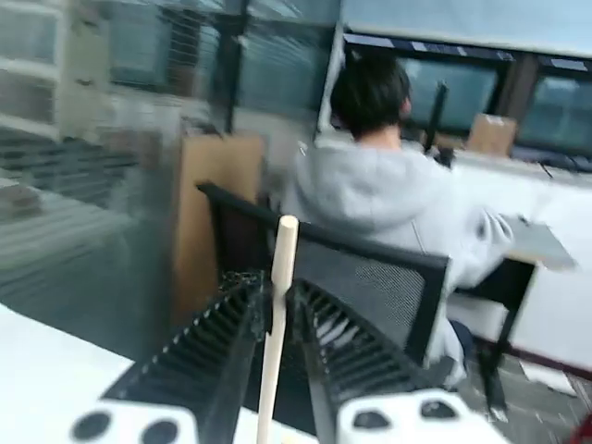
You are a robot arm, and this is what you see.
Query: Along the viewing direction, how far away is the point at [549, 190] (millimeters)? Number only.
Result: 1947
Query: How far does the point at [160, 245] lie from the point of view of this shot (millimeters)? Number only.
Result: 1300
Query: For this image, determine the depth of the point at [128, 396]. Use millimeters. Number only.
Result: 80
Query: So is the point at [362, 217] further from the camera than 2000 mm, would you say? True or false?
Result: false
